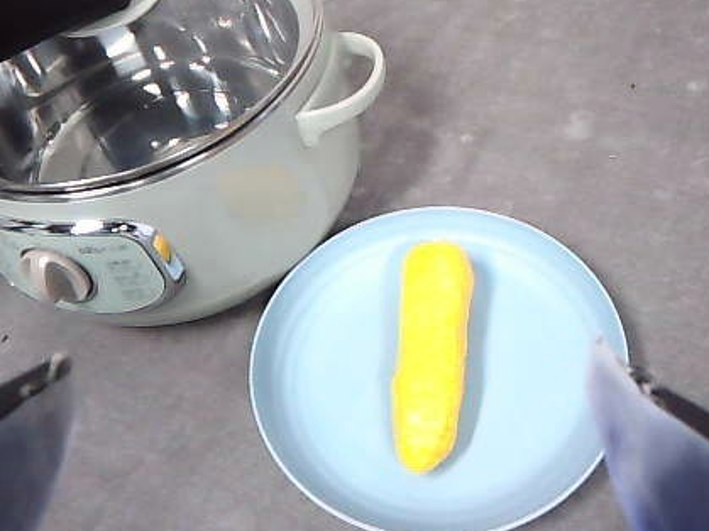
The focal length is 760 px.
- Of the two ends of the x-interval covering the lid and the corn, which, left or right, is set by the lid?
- Left.
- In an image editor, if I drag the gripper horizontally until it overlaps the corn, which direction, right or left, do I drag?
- Right.
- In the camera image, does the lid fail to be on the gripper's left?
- No.
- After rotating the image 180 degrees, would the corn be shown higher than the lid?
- Yes.
